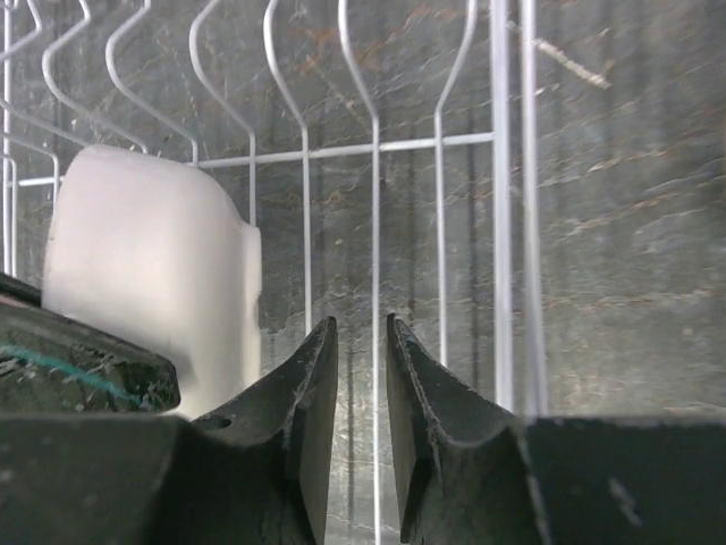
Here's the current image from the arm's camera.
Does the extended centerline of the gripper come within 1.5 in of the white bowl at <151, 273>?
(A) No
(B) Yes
(A)
